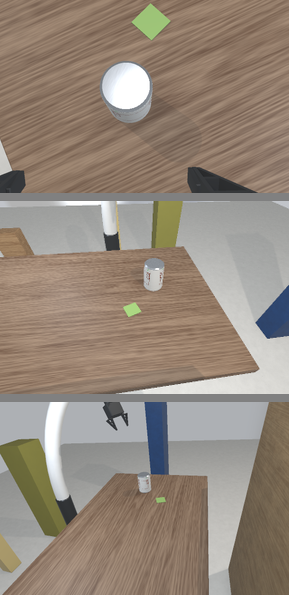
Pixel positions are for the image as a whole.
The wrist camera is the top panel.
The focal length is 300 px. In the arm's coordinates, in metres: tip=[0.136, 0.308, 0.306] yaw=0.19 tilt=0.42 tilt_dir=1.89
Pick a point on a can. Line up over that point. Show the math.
Can: at (127, 91)
Going straight down, the gripper lands at: (134, 168)
Gap right in the image ≈ -0.005 m
Gap up in the image ≈ 0.106 m
Image right, in the arm's axes = (cos(yaw), sin(yaw)) = (cos(0.19), sin(0.19)) = (0.982, 0.189)
Image up, in the arm's axes = (-sin(yaw), cos(yaw)) = (-0.189, 0.982)
Move = gap right × image right + gap up × image up = -0.005 × (0.982, 0.189) + 0.106 × (-0.189, 0.982) = (-0.025, 0.103) m
Goal = tip + move = (0.136, 0.308) + (-0.025, 0.103) = (0.111, 0.411) m
Distance to move = √((-0.025)² + 0.103²) = 0.106 m
Lined up to begin with (within 0.02 m)? 0.106 ≥ 0.02, so no
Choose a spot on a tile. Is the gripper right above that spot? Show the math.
Tile: at (150, 21)
Going straight down, the gripper lands at: (134, 168)
Gap right in the image ≈ 0.034 m
Gap up in the image ≈ 0.260 m
Image right, in the arm's axes = (cos(yaw), sin(yaw)) = (cos(0.19), sin(0.19)) = (0.982, 0.189)
Image up, in the arm's axes = (-sin(yaw), cos(yaw)) = (-0.189, 0.982)
Move = gap right × image right + gap up × image up = 0.034 × (0.982, 0.189) + 0.260 × (-0.189, 0.982) = (-0.016, 0.262) m
Goal = tip + move = (0.136, 0.308) + (-0.016, 0.262) = (0.120, 0.570) m
Distance to move = √((-0.016)² + 0.262²) = 0.262 m
Lined up (within 0.02 m)? 0.262 ≥ 0.02, so no
